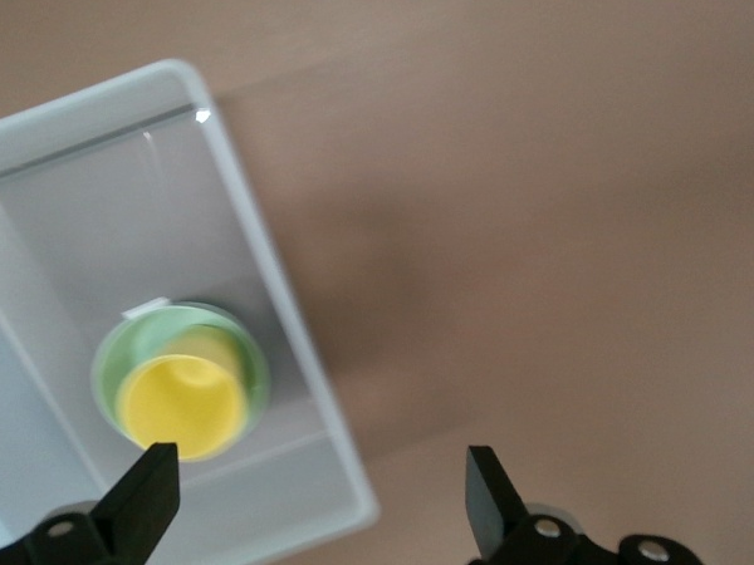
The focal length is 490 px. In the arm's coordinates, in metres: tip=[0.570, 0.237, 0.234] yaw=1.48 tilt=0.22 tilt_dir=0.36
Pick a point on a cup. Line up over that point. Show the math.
Cup: pixel (182, 404)
Going straight down, the gripper lands at: (314, 264)
Error right in the image: about -0.098 m
Error up in the image: about -0.081 m
Image right, in the arm's axes = (cos(yaw), sin(yaw)) = (cos(1.48), sin(1.48)) = (0.091, 0.996)
Image up, in the arm's axes = (-sin(yaw), cos(yaw)) = (-0.996, 0.091)
Move = error right * image right + error up * image up = -0.098 * (0.091, 0.996) + (-0.081) * (-0.996, 0.091) = (0.072, -0.105) m
New position = tip + move = (0.570, 0.237) + (0.072, -0.105) = (0.642, 0.132) m
Length of the move = sqrt(0.072^2 + (-0.105)^2) = 0.127 m
Lined up already (within 0.02 m)? 0.127 >= 0.02, so no
